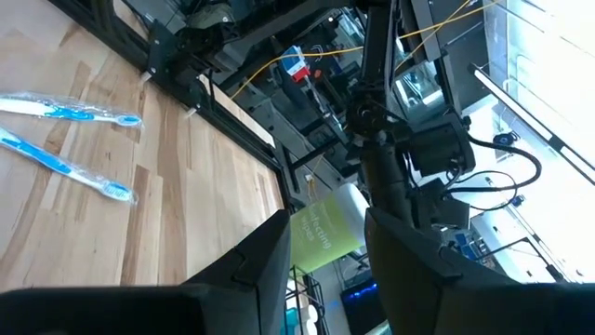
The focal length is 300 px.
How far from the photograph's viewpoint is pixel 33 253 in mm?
257

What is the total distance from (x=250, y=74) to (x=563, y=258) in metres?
4.23

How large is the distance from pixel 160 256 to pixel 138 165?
133 mm

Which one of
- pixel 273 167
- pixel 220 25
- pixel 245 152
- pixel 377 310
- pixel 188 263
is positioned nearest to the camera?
pixel 188 263

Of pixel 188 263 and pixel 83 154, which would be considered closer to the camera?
pixel 83 154

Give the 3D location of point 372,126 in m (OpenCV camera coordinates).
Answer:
(0.089, -0.054, 0.390)

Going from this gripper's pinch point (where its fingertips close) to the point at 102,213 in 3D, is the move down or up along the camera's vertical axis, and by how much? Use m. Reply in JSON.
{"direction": "down", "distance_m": 0.032}

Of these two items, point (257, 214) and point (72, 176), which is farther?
point (257, 214)

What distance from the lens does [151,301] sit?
3.4 cm

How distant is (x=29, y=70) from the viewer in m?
0.35

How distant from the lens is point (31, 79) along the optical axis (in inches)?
13.50

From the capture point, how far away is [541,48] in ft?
10.85

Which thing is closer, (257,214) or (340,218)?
(340,218)

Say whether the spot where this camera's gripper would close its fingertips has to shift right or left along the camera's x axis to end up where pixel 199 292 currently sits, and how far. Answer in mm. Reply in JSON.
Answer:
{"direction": "left", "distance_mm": 23}

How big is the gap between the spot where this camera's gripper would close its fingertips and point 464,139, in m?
0.31

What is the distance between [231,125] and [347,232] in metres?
0.40

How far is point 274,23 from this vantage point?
0.52 meters

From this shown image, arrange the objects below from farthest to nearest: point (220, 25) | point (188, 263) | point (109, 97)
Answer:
point (220, 25) → point (109, 97) → point (188, 263)

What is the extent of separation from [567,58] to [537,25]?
0.47 m

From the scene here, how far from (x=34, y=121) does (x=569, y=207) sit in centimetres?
488.9

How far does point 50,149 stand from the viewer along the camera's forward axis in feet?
1.04

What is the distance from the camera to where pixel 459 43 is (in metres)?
3.94

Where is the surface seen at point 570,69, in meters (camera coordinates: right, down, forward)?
(2.785, -1.033, 3.116)

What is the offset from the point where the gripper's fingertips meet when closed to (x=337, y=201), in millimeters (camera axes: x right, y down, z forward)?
(45, 36, 384)

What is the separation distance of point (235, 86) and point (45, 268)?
2.55 m

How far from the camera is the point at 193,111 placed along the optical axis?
0.61 metres

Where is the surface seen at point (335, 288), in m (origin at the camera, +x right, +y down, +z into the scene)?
(0.295, 1.132, 2.840)
